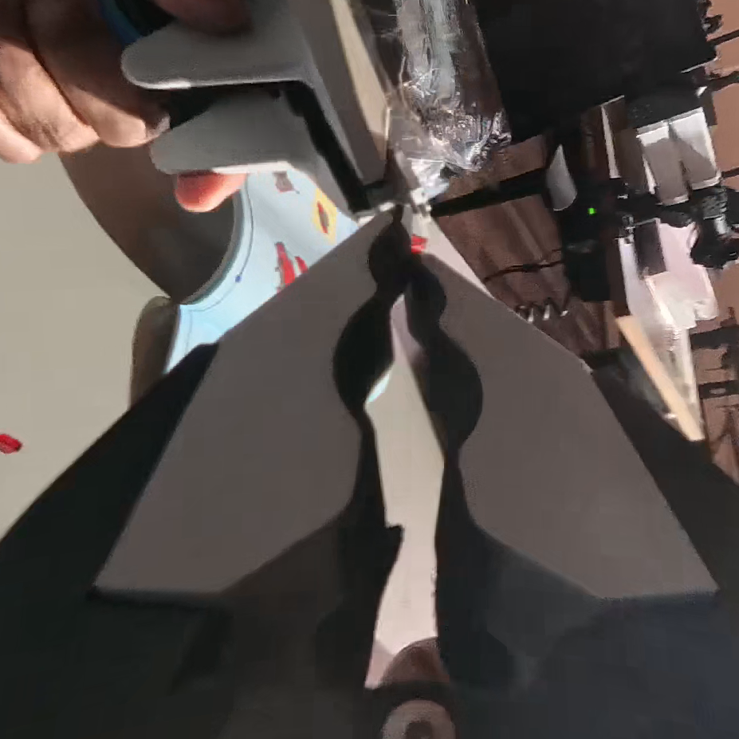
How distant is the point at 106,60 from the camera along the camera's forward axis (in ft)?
0.616

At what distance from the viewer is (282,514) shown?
0.076 meters

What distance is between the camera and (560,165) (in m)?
1.102

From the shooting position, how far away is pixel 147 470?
82 mm

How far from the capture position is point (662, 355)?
1370mm

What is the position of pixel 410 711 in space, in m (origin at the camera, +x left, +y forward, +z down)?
(-0.004, 0.056, 0.027)

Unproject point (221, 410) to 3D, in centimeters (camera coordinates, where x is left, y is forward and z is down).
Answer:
(1.9, 8.9, 0.5)

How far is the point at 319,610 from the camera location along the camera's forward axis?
0.074 metres

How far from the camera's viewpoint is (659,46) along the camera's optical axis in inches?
45.17

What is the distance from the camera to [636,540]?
71 mm
